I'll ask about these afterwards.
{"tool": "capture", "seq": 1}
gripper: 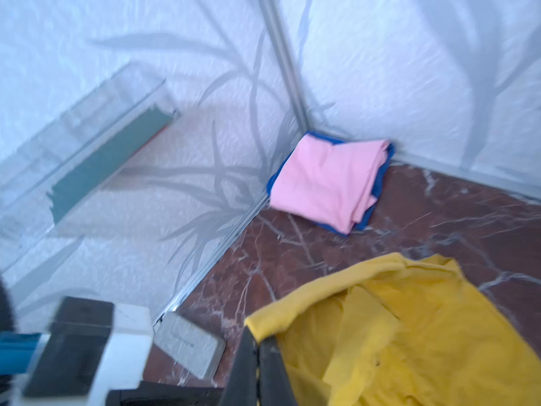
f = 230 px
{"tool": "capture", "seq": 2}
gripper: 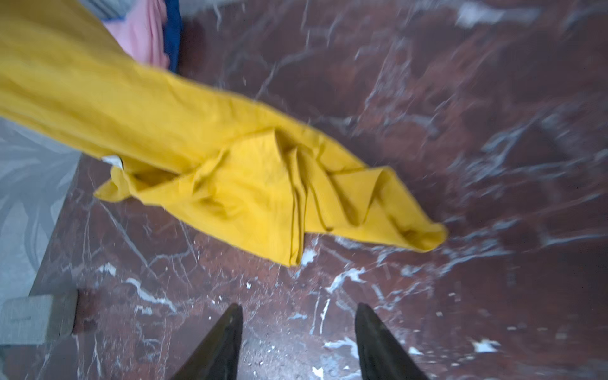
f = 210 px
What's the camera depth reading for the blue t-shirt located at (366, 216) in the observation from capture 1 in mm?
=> Around 483 mm.
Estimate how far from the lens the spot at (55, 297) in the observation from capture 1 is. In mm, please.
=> That's 433 mm.
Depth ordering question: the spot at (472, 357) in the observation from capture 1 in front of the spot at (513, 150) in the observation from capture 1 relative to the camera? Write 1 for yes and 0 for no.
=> 1
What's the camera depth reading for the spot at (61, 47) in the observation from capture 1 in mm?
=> Roughly 322 mm from the viewpoint.
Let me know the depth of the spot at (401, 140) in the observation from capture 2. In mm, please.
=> Depth: 224 mm.
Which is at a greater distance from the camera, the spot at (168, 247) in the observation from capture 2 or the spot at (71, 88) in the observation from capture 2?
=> The spot at (168, 247) in the observation from capture 2.
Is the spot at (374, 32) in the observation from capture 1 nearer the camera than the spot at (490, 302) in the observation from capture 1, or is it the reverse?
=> The spot at (490, 302) in the observation from capture 1 is the nearer one.
